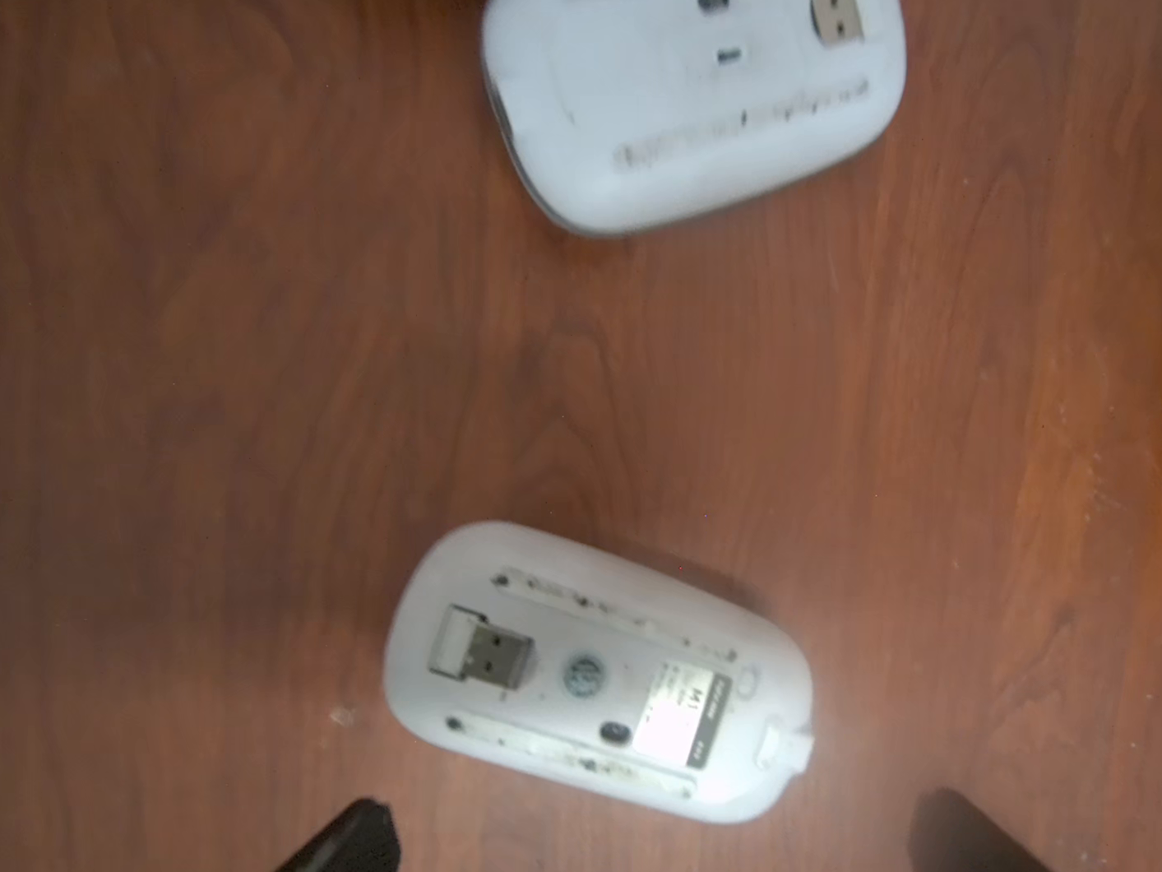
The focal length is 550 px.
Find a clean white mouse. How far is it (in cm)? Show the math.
Position in the image: (566, 666)
Edges: (397, 611), (811, 735)
Size in pixels = √((811 - 397)² + (735 - 611)²) = 432 px
Physical size ≈ 11.0 cm
Depth = focal length · physical size / size in pixels = 550 · 11.0 / 432 = 14.0 cm
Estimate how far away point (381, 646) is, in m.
0.149
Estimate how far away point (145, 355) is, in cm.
13.2
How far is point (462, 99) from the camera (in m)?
0.144
